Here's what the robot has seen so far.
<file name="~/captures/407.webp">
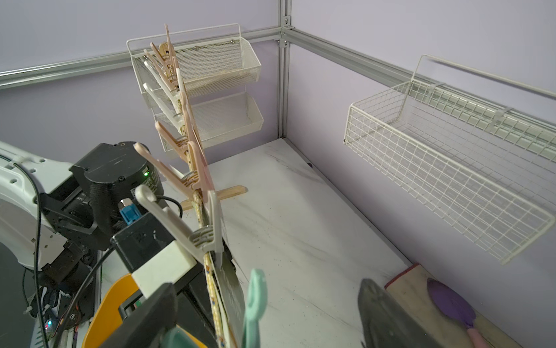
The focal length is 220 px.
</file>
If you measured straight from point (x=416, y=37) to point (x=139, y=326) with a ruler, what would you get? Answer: My estimate is 54.5 cm.
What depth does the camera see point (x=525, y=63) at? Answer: I'd estimate 32.2 cm.
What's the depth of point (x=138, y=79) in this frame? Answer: It's about 51.7 cm away.
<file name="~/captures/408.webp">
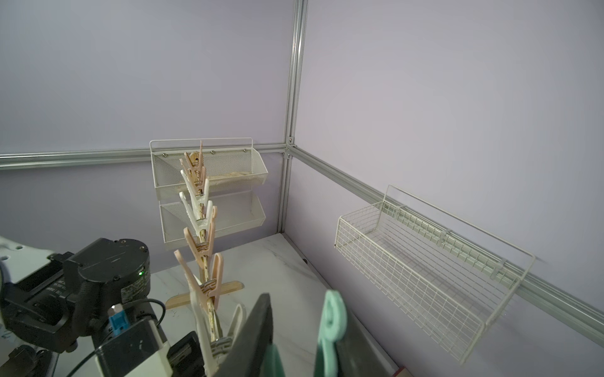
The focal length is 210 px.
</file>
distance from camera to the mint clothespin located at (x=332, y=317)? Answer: Its depth is about 8.2 cm.
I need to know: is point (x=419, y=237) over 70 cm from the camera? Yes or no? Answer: no
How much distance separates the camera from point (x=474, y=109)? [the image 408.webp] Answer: Its depth is about 37.6 cm.
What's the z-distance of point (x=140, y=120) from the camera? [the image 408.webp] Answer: Somewhere near 61.0 cm.
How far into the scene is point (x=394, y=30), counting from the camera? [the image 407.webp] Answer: That's 45.5 cm.
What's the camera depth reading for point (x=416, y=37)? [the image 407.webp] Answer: Depth: 42.6 cm.
